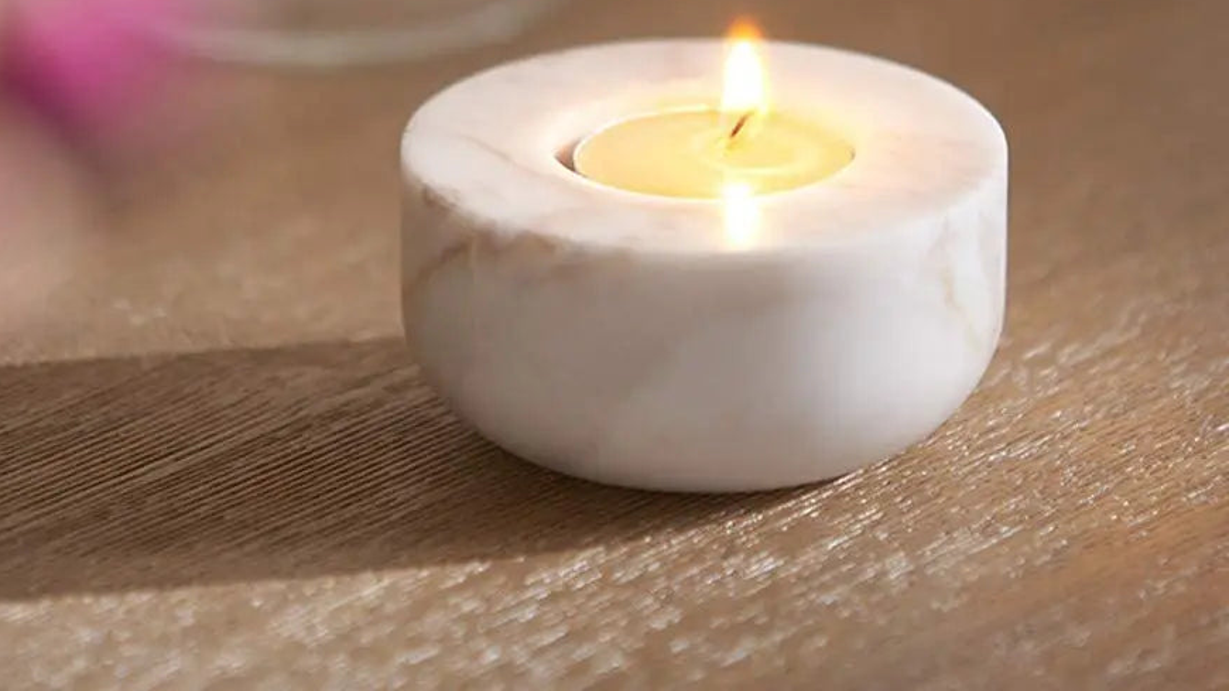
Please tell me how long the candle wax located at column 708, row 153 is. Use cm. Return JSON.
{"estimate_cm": 3.9}
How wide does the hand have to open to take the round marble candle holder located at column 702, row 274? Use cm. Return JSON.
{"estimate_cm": 8.0}
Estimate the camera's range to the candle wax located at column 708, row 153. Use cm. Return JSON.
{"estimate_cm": 57.4}
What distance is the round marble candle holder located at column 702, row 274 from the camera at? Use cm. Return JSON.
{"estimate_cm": 53.7}
